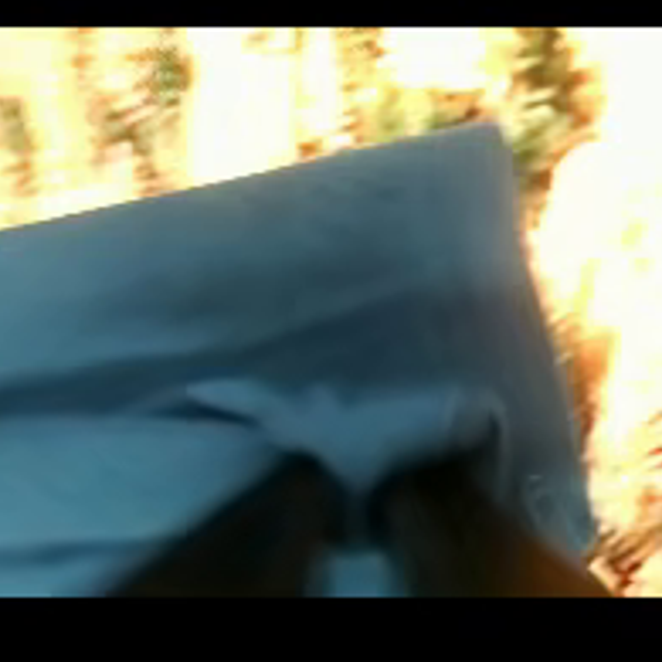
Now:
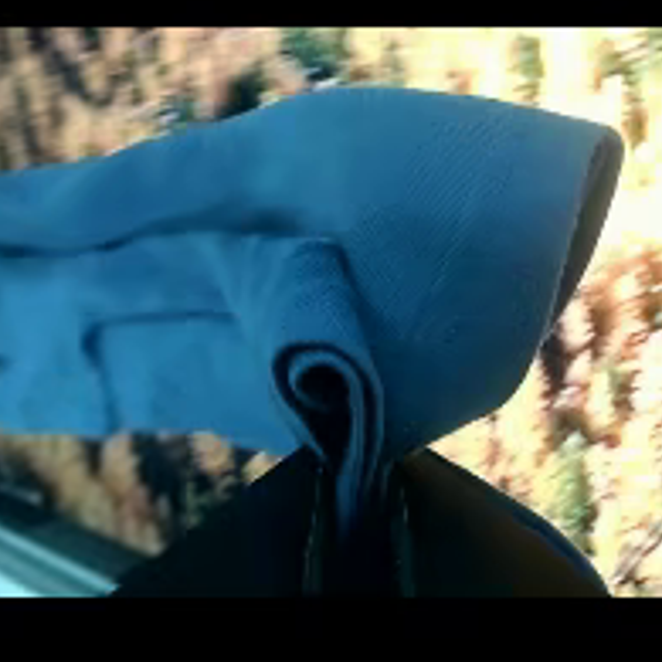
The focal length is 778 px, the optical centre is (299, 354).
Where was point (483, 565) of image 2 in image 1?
on the gripper
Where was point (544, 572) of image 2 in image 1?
on the gripper
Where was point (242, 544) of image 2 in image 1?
on the gripper
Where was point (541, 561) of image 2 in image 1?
on the gripper
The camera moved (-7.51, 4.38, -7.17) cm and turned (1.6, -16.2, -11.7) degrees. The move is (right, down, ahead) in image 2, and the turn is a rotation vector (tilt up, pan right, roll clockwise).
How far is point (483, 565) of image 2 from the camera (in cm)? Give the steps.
Same point in image 1: it moves with the camera, so can't triangulate
Depth by eye ≈ 11.2 cm
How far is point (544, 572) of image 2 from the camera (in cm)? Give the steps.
Same point in image 1: it moves with the camera, so can't triangulate
Depth by eye ≈ 11.0 cm
